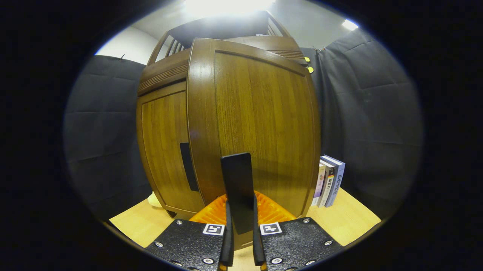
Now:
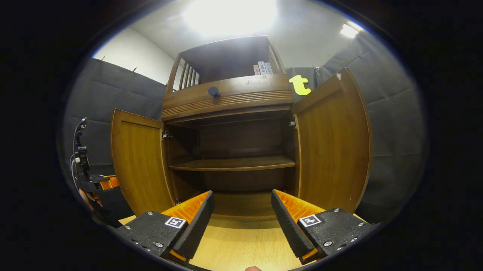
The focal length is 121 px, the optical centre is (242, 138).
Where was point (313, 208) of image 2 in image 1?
on the gripper
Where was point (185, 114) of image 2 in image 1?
[162, 83]
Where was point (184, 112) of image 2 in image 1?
[162, 80]
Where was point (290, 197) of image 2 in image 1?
on the gripper
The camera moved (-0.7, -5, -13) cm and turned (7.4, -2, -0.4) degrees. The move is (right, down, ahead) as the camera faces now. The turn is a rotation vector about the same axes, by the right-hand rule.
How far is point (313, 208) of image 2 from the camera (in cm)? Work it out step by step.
Match in image 1: it moves with the camera, so can't triangulate
Depth: about 7.8 cm
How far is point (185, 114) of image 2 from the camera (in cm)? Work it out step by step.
Match in image 1: (162, 83)
Lens distortion: too large to triangulate
Depth: about 44.0 cm
